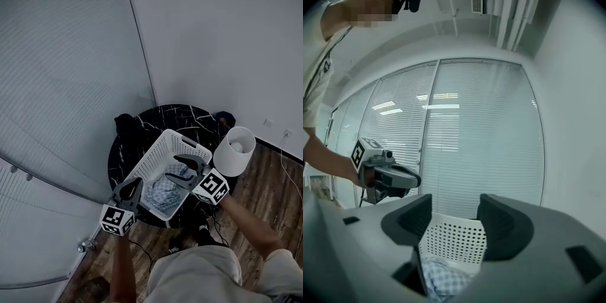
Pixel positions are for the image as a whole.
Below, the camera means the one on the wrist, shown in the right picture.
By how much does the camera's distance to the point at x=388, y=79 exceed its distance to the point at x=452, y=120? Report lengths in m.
0.230m

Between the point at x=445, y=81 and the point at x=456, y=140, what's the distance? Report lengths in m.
0.675m

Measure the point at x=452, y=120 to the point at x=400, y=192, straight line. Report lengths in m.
0.669m

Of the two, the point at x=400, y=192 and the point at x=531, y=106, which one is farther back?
the point at x=531, y=106

